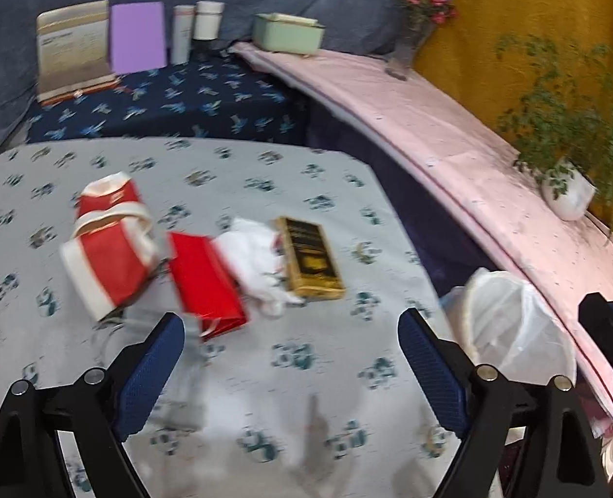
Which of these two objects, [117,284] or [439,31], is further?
[439,31]

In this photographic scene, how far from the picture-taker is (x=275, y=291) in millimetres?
257

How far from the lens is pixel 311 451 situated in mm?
199

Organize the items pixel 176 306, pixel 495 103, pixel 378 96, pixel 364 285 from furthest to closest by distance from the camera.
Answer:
pixel 495 103 → pixel 378 96 → pixel 364 285 → pixel 176 306

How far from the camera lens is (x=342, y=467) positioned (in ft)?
0.637

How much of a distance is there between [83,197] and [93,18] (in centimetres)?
66.0

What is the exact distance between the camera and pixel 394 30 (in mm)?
976

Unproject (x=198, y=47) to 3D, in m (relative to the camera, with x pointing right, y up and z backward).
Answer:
(-0.341, 0.642, -0.756)

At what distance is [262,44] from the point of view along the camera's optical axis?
73.5 centimetres

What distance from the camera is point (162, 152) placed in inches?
15.05

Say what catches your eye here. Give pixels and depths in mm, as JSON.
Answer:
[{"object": "red-and-white wrapper", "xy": [110, 249], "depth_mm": 222}, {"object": "panda-print table", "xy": [288, 361], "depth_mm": 246}, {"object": "red packet", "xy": [206, 283], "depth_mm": 229}, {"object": "gold box", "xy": [311, 264], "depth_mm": 294}]

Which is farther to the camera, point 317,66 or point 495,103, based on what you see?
point 495,103

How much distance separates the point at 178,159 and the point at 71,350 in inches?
11.48

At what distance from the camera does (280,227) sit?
1.027 ft

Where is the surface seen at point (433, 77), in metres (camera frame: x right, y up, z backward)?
(0.540, 0.695, -1.013)

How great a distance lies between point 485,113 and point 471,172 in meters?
0.600

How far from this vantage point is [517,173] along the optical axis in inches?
26.35

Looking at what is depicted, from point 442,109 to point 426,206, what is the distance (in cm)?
44.4
